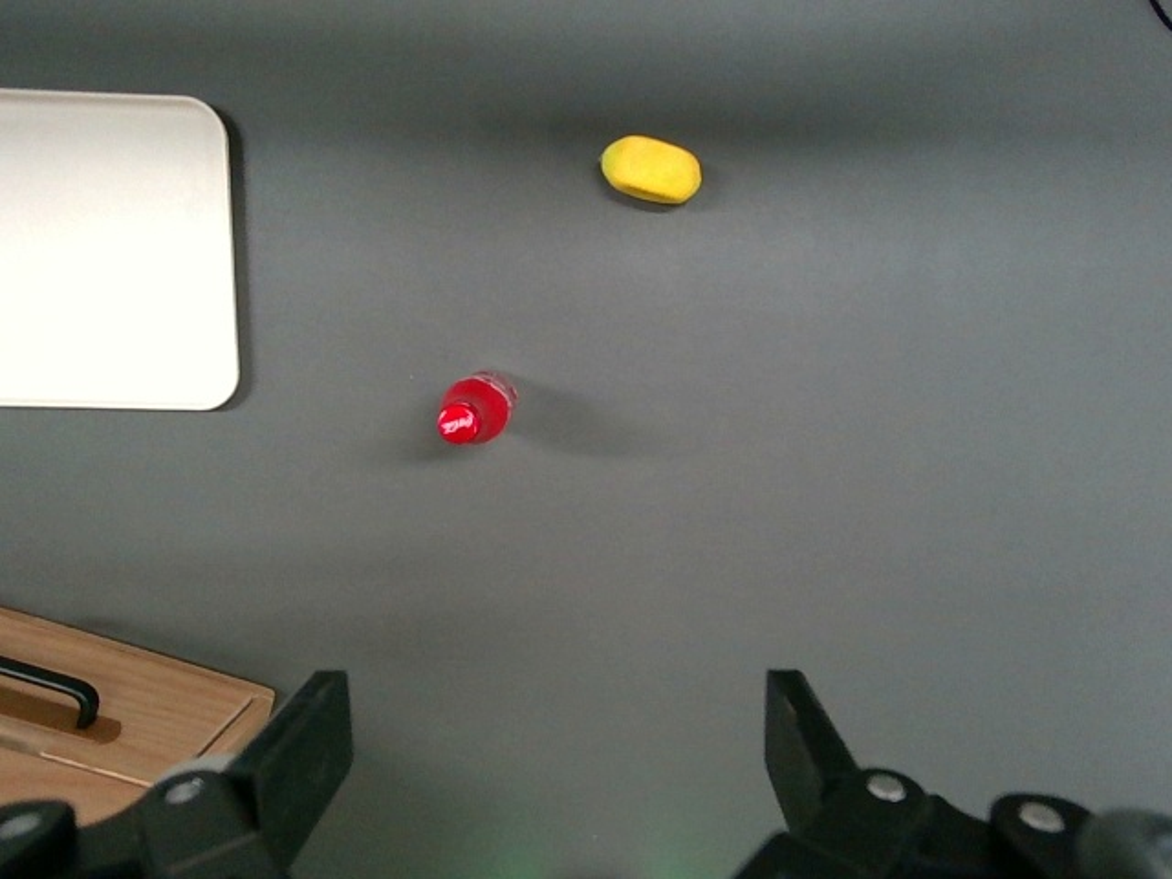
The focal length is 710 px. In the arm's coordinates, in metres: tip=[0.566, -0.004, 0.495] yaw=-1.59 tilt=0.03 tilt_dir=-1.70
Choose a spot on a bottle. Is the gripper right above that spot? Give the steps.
Bottle: at (478, 403)
Going straight down, the gripper lands at: (569, 427)
Error right in the picture ≈ -0.061 m
Error up in the picture ≈ 0.035 m
Picture right, in the arm's axes = (cos(yaw), sin(yaw)) = (cos(-1.59), sin(-1.59)) = (-0.019, -1.000)
Picture up, in the arm's axes = (-sin(yaw), cos(yaw)) = (1.000, -0.019)
Move = error right × picture right + error up × picture up = -0.061 × (-0.019, -1.000) + 0.035 × (1.000, -0.019) = (0.036, 0.060) m
New position = tip + move = (0.566, -0.004) + (0.036, 0.060) = (0.602, 0.056) m
Distance to move = √(0.036² + 0.060²) = 0.070 m
Lined up (within 0.02 m)? 0.070 ≥ 0.02, so no
